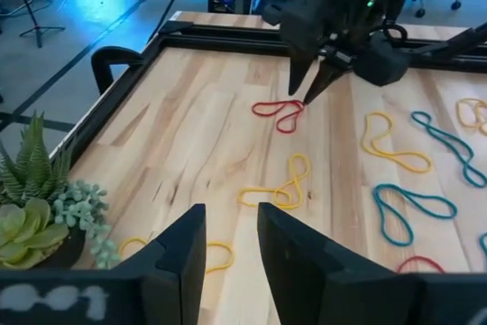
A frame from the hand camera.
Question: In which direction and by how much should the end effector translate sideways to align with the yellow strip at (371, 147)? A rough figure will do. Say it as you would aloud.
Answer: Right by twenty centimetres

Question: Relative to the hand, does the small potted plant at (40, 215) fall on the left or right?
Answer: Left

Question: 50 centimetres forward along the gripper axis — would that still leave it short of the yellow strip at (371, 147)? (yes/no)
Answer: No

